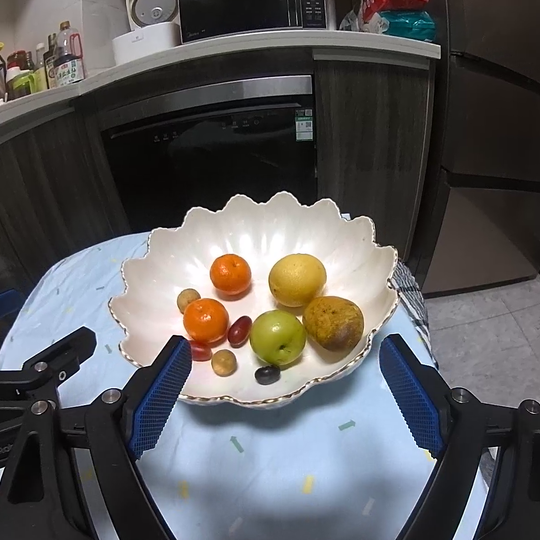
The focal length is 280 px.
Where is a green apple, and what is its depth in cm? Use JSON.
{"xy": [278, 337], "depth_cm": 22.1}
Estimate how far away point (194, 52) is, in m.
0.492
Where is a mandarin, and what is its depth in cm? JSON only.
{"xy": [205, 320], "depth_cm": 25.1}
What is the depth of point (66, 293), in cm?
33.5
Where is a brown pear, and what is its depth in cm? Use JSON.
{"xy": [332, 322], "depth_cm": 22.1}
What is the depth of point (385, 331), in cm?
26.4
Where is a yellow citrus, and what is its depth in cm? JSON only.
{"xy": [297, 279], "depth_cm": 26.6}
